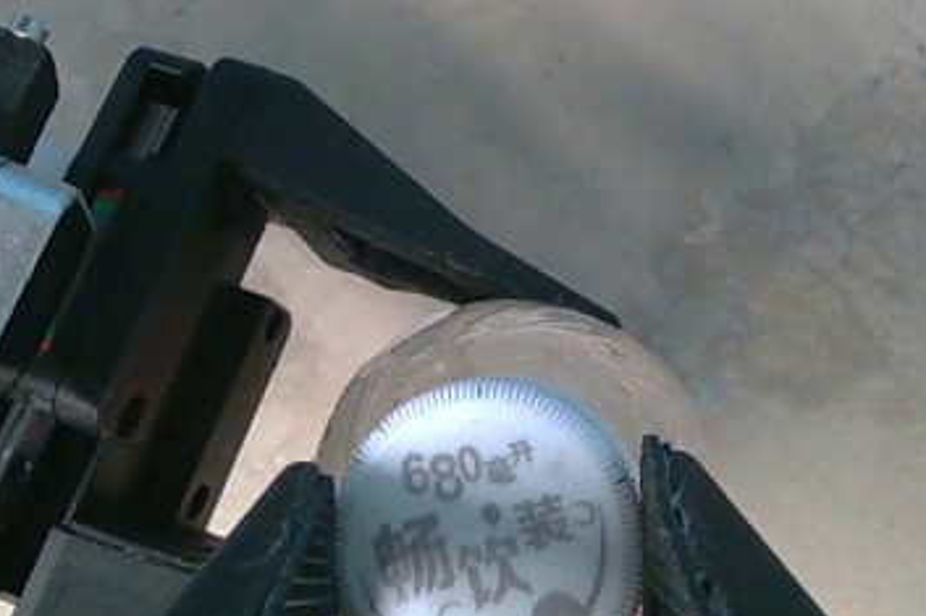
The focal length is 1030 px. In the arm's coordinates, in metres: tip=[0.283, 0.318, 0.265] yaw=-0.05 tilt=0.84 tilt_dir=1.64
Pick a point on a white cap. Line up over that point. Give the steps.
White cap: at (486, 557)
Spot straight below the gripper: (491, 511)
Offset right in the picture ≈ -0.001 m
Offset up in the picture ≈ -0.004 m
Picture right, in the arm's axes = (cos(yaw), sin(yaw)) = (cos(-0.05), sin(-0.05)) = (0.999, -0.050)
Picture up, in the arm's axes = (-sin(yaw), cos(yaw)) = (0.050, 0.999)
Move = offset right * picture right + offset up * picture up = -0.001 * (0.999, -0.050) + (-0.004) * (0.050, 0.999) = (-0.001, -0.004) m
New position = tip + move = (0.283, 0.318) + (-0.001, -0.004) = (0.282, 0.314) m
Length of the move = sqrt((-0.001)^2 + (-0.004)^2) = 0.004 m
Lined up already (within 0.02 m)? 0.004 < 0.02, so yes
